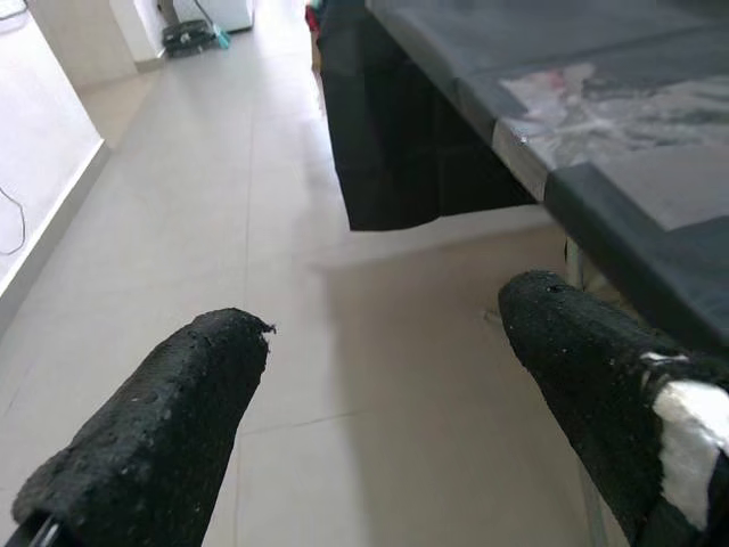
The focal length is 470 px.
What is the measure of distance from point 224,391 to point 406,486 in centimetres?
82.9

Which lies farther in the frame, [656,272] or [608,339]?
[656,272]

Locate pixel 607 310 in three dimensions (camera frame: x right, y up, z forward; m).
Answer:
(0.039, -0.006, 0.077)

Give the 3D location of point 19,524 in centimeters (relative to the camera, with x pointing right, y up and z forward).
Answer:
(-3.9, -2.7, 5.2)

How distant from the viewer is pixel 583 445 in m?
0.076

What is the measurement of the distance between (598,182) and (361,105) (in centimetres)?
71.0

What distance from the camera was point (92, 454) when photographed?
0.056m

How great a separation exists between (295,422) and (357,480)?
178 mm

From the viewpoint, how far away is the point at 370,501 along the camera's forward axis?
32.09 inches

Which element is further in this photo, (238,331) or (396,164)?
(396,164)

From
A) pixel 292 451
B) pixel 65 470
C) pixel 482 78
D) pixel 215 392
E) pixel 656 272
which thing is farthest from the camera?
pixel 292 451

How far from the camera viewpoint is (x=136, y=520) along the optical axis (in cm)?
5.6

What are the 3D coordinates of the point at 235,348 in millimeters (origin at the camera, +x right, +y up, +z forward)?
(-25, -13, 87)

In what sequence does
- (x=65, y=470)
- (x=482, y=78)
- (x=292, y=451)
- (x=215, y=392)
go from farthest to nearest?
1. (x=292, y=451)
2. (x=482, y=78)
3. (x=215, y=392)
4. (x=65, y=470)

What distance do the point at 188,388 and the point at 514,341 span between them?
0.063 metres

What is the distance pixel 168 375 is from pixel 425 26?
38.4 centimetres

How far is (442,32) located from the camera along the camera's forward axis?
359mm

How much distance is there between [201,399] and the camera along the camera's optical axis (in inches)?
2.78

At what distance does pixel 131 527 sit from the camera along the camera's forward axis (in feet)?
0.181

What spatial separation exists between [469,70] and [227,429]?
0.917 feet

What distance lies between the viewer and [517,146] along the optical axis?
228 millimetres

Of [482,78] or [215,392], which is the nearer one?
[215,392]

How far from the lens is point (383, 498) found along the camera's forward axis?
2.680 ft
